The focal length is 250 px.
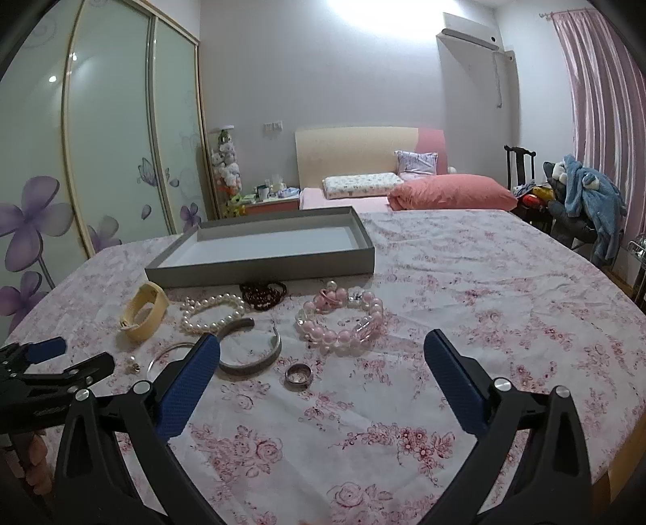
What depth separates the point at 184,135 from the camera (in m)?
1.653

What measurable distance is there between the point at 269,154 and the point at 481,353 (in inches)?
93.16

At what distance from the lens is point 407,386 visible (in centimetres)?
16.0

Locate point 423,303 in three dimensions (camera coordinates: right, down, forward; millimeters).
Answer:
(105, 43, 244)

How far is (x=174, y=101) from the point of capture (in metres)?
1.411

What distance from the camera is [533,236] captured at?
1.239 feet

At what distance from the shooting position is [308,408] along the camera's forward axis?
152mm

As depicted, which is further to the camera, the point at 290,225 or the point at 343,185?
the point at 343,185

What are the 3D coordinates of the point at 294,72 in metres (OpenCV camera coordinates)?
(-0.258, -1.775, 1.826)

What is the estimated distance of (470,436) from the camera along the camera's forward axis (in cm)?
11.1

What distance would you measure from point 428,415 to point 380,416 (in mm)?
33

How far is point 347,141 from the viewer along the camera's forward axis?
82.41 inches

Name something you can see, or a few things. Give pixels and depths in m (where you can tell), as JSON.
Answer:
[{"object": "yellow watch", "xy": [143, 317]}, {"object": "bed", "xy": [408, 192], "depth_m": 1.255}, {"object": "empty grey tray", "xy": [259, 269], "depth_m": 0.301}]

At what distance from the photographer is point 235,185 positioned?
2.107m

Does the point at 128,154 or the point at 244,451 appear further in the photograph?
the point at 128,154

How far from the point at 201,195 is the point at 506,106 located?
3.534 metres

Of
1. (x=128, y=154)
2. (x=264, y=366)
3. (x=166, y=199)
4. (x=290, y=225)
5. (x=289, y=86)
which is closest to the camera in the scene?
(x=264, y=366)

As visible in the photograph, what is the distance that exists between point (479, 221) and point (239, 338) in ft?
1.672
